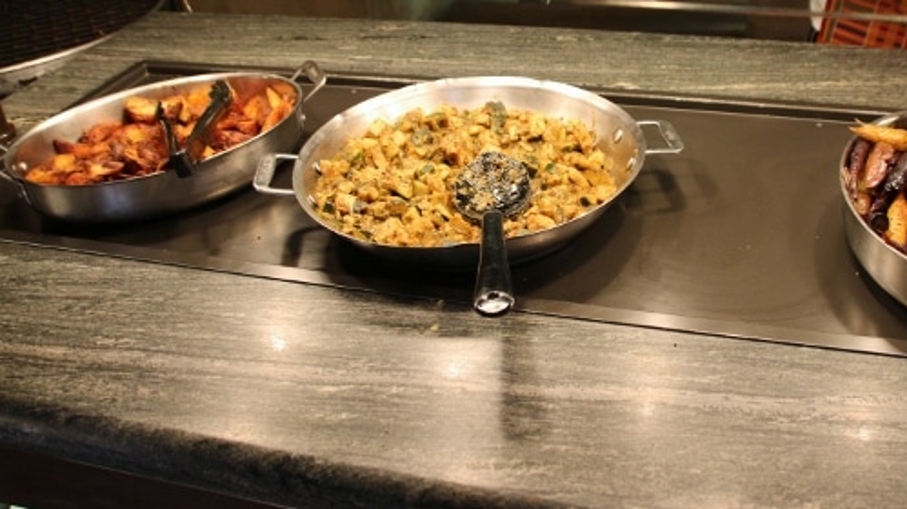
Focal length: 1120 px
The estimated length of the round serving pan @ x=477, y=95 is 1.8 ft.
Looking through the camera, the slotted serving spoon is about 4.1 ft away.
